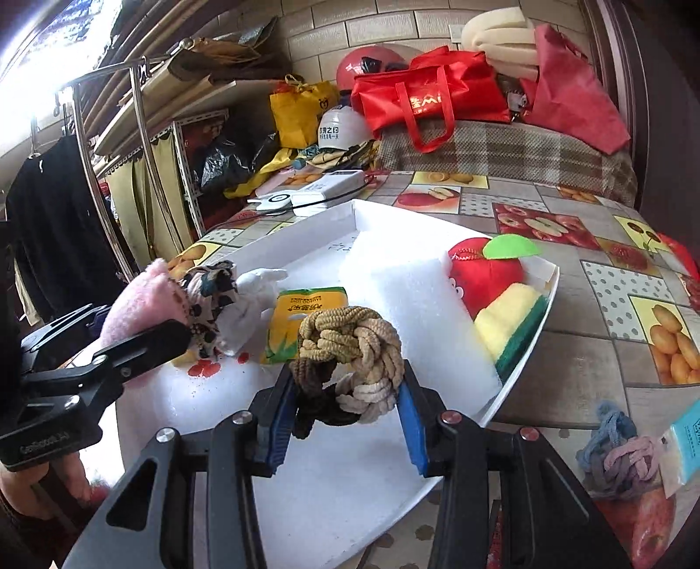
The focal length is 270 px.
<question>Find the distance between the spot at (127,399) and the camera. Give it in centimetres. No need to be exact. Format: JSON</question>
<answer>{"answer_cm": 15}</answer>
<question>Length of the straight line joining the spot at (359,322) and the spot at (159,280) (centimetres)? No need to be exact. Format: JSON</question>
<answer>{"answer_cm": 10}</answer>
<question>Tell me how far into the scene the spot at (317,207) sits, measured from the camera. Give it in centimetres. No need to be exact. Format: JSON</question>
<answer>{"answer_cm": 40}</answer>
<question>does the spot at (363,158) exceed 50 cm in distance from the camera
Format: JSON</question>
<answer>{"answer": true}</answer>
<question>how far away is the spot at (359,322) from the camera in this shot
Give it in centimetres. No need to be exact. Format: JSON</question>
<answer>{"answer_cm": 10}</answer>
<question>Distance of the spot at (390,69) from camera < 100 cm? Format: JSON</question>
<answer>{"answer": true}</answer>
